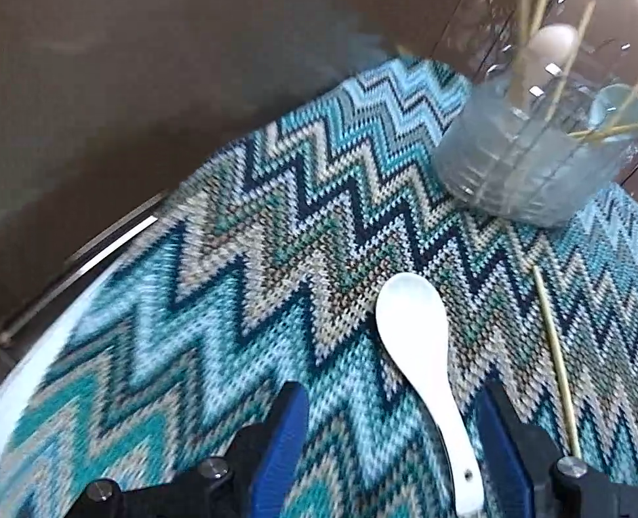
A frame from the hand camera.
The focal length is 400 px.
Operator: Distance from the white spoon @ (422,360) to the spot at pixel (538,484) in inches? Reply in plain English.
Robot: approx 5.5 inches
